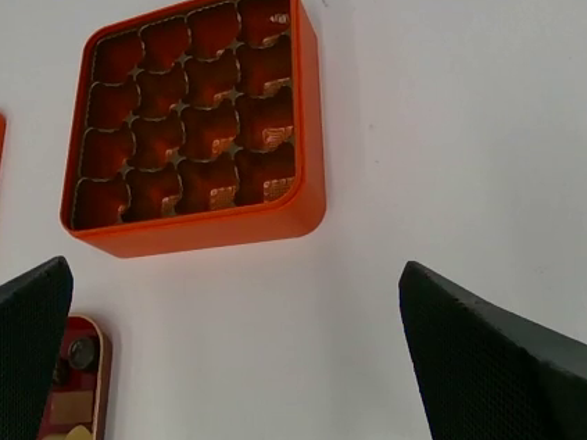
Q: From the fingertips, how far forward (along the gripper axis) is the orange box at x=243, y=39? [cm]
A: 27.9cm.
